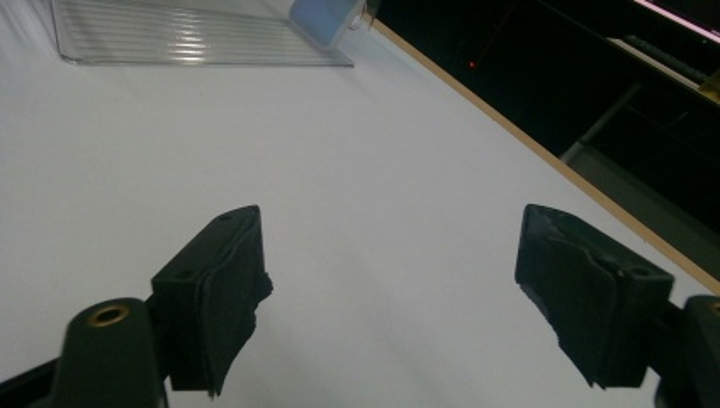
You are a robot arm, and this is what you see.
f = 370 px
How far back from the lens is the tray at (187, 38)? 30 cm
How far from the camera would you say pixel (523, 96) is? 165 cm
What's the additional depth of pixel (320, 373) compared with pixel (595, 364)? 8 cm
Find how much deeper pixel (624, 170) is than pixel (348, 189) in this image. 123 cm
